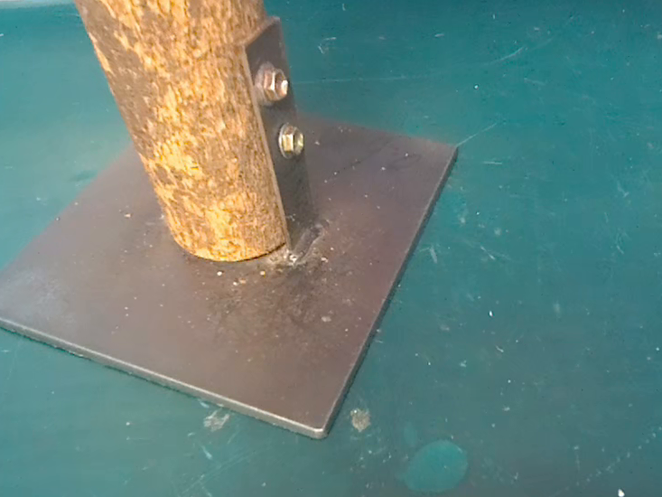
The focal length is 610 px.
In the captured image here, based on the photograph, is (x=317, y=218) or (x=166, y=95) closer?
(x=166, y=95)

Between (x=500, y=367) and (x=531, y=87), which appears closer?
(x=500, y=367)

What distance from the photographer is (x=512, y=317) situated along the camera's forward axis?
8.70 inches

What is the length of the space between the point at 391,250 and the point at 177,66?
0.331 feet

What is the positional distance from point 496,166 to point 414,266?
7.4cm

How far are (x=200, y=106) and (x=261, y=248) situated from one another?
0.059m

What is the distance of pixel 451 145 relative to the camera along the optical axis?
11.75 inches

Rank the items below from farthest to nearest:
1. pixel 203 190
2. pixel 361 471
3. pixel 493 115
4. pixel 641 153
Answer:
pixel 493 115, pixel 641 153, pixel 203 190, pixel 361 471

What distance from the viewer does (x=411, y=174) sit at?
0.937 ft

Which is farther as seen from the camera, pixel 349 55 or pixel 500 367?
pixel 349 55

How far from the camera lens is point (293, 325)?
0.226 meters

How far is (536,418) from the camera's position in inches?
7.52

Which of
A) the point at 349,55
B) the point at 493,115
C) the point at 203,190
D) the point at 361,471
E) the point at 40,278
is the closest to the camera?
the point at 361,471

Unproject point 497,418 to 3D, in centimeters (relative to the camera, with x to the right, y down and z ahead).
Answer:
(5.6, 5.3, 19.3)

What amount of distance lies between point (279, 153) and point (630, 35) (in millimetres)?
256

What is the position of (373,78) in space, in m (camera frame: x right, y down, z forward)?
(0.026, -0.086, 0.347)

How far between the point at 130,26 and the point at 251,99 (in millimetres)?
41

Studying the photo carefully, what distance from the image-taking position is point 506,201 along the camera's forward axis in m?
0.269

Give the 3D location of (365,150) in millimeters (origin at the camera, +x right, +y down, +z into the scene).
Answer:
(19, -43, 300)

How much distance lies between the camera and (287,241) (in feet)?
0.830

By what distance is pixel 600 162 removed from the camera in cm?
28.3

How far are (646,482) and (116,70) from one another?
0.208 meters

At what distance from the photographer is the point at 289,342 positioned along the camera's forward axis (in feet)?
0.725
